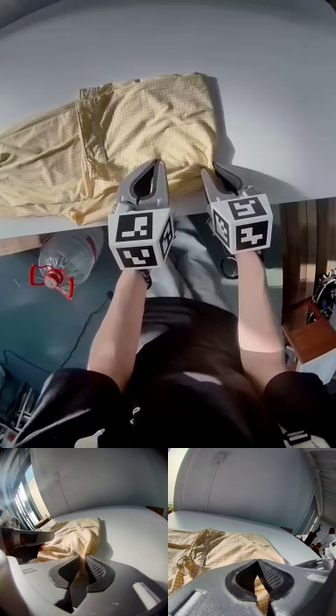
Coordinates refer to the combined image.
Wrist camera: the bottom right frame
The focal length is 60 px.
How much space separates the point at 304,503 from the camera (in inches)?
36.56

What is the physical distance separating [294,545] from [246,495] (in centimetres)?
60.6

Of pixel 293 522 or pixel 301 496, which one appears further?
pixel 293 522

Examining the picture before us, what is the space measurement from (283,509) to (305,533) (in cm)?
347.4

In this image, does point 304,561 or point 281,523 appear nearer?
point 304,561

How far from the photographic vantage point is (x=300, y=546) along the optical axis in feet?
1.14

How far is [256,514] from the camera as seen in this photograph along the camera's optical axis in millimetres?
643

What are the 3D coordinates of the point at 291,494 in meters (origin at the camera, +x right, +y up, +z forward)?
(0.595, 0.586, 0.663)

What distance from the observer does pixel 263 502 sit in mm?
599

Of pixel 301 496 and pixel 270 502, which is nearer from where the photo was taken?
pixel 270 502

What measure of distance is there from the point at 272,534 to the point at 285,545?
131mm

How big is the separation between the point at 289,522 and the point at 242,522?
1.03m

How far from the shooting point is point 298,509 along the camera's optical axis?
92.4 centimetres

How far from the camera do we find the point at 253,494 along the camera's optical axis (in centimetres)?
51.8

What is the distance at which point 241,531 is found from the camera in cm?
31.3

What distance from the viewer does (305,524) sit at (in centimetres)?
195.4

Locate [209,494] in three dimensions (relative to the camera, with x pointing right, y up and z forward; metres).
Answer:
(-0.373, 0.316, 0.379)
